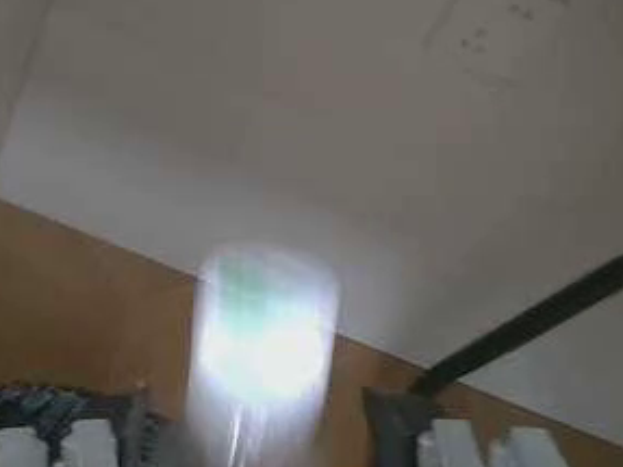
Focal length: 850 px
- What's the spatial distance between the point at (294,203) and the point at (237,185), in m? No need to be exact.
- roughly 0.06 m
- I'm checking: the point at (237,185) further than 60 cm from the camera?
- yes
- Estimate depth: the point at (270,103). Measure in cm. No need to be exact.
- roughly 76 cm
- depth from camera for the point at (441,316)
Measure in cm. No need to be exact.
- roughly 92 cm
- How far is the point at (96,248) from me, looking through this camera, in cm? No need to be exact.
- roughly 86 cm
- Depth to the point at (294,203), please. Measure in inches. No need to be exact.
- roughly 33 in
